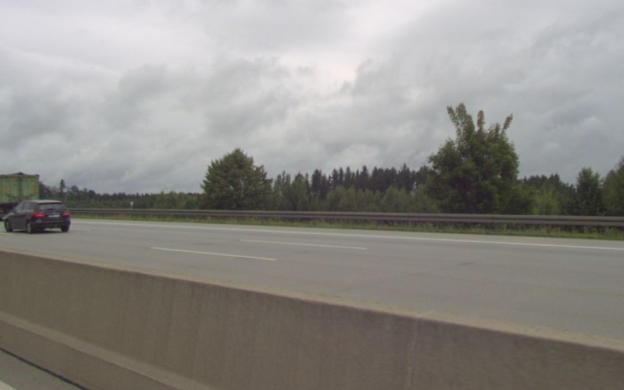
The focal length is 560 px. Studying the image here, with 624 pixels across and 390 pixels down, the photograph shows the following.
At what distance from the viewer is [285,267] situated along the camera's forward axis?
13.1 metres

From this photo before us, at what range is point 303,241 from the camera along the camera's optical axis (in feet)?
67.1

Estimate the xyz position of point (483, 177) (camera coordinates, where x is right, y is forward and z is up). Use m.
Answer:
(8.55, 27.40, 0.87)

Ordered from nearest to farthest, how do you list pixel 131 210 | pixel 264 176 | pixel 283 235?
pixel 283 235 < pixel 131 210 < pixel 264 176

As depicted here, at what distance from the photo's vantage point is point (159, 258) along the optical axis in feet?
52.6

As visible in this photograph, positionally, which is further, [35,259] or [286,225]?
[286,225]

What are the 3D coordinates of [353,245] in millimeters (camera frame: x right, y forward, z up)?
(1355, 18291, -1619)

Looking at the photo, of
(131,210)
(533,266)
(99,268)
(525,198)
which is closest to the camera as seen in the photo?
(533,266)

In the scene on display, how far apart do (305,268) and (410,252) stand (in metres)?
4.17

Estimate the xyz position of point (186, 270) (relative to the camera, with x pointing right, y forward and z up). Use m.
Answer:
(-2.90, 13.29, -1.69)

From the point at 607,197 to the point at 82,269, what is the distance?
50.0 m

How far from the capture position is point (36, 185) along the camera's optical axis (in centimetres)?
4125

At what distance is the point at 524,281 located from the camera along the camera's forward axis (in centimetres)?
1028

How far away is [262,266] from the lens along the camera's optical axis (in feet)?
44.1

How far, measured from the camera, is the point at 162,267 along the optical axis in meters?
13.9

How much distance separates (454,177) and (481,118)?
14.3 feet

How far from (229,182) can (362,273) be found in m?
32.2

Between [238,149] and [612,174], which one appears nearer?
[238,149]

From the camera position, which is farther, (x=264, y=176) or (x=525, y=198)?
(x=264, y=176)

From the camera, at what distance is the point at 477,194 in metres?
29.6

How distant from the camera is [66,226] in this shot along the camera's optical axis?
81.2 ft

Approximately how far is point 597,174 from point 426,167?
34608 mm

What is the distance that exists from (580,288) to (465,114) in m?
21.2
